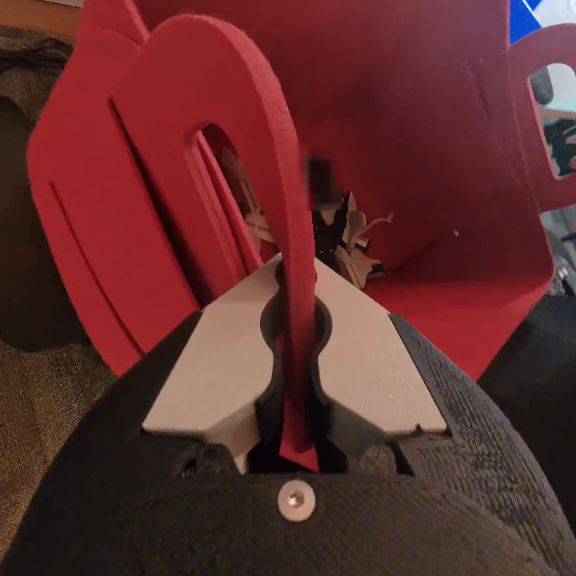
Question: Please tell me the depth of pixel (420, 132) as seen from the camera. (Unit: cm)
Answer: 35.9 cm

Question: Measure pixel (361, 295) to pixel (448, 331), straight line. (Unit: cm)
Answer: 23.5 cm

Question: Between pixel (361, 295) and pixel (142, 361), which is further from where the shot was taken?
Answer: pixel (361, 295)

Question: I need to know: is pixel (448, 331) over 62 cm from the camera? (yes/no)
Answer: no

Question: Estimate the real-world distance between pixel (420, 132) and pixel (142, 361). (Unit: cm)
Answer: 39.2 cm

